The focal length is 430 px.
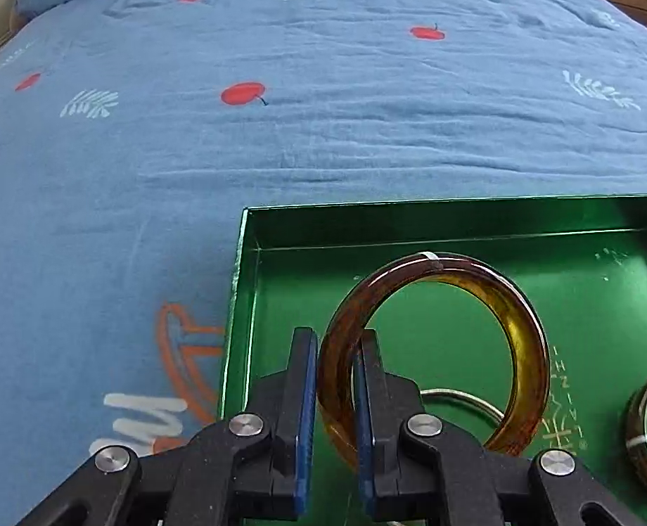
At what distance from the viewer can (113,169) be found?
1.044 feet

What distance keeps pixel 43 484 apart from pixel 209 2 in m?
0.690

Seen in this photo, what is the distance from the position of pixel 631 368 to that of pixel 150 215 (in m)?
0.313

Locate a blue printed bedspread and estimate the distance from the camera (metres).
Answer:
(325, 114), 0.349 metres

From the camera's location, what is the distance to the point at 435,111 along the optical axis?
1.142ft

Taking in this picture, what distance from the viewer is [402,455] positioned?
73 millimetres

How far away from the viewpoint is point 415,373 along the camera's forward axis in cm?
20.1

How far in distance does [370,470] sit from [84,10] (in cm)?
99.0

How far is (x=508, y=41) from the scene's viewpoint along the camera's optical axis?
1.502 feet

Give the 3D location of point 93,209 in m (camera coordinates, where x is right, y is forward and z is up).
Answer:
(-0.172, 0.289, 0.037)

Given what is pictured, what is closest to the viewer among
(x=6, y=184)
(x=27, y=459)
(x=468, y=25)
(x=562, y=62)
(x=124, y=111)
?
(x=27, y=459)

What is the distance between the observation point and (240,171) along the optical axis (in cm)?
30.4

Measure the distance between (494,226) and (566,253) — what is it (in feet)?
0.169

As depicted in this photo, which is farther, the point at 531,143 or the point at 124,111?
the point at 124,111

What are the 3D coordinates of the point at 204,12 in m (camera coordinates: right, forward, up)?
(-0.186, 0.563, 0.378)

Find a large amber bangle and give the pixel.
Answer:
[526, 353]

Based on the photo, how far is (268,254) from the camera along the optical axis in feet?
0.820

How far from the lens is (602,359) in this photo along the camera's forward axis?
0.635ft

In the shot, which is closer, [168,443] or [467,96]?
[168,443]
